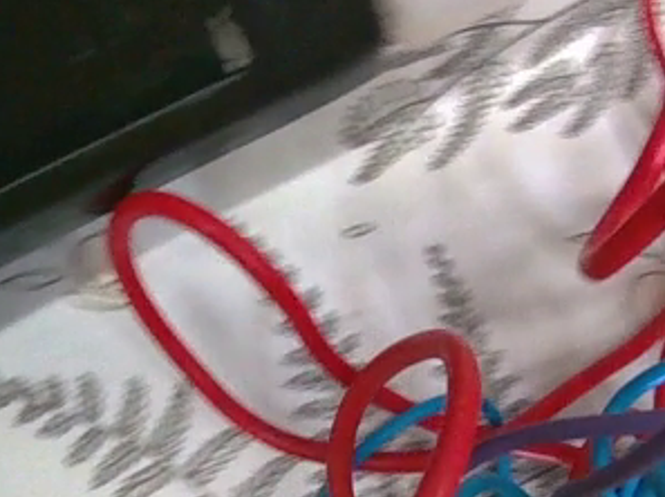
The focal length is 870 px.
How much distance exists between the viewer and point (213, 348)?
0.114 m

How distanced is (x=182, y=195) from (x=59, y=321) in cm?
2.3

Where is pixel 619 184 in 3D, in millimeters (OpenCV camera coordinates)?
(39, -9, 117)

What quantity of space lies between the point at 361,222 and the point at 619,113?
3.8 centimetres

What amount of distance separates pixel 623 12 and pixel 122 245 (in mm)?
75

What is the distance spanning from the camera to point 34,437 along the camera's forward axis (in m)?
0.112

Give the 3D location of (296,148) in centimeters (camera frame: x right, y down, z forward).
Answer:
(-0.5, -1.3, 11.8)

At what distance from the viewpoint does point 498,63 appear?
12.0cm

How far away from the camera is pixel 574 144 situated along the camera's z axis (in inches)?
4.66

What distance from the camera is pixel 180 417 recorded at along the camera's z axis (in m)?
0.112

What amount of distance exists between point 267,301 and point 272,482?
0.077 ft

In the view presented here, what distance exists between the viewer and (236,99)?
116 millimetres

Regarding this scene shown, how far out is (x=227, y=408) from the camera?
0.111 m

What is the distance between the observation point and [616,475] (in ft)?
0.281

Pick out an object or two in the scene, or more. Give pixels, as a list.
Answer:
- red cable [431,471]
